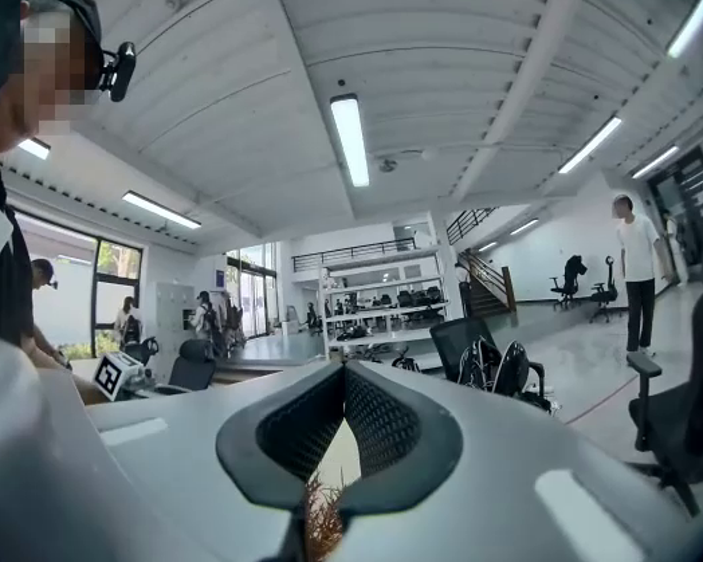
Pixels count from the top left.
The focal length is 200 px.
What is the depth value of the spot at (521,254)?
The camera is 172.6 inches from the spot at (521,254).

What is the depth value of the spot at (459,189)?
The camera is 118.4 inches from the spot at (459,189).

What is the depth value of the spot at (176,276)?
The camera is 139.4 inches from the spot at (176,276).

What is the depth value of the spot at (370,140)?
The camera is 75.6 inches from the spot at (370,140).

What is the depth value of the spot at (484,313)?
The camera is 195.2 inches from the spot at (484,313).

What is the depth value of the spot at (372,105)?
The camera is 57.2 inches from the spot at (372,105).

